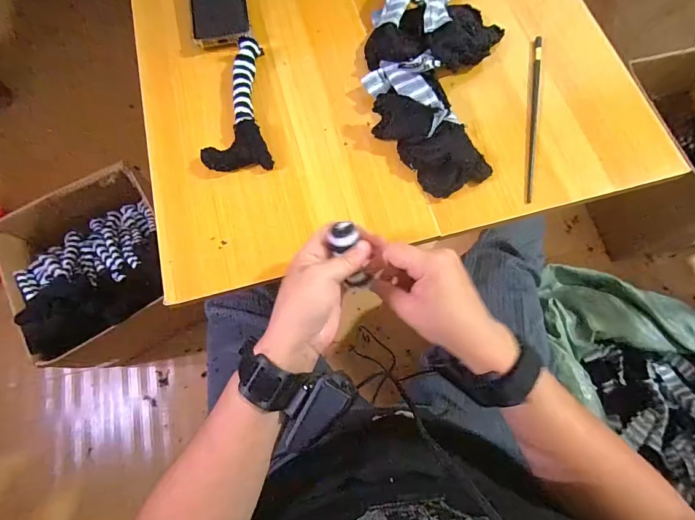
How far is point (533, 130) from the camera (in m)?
0.45
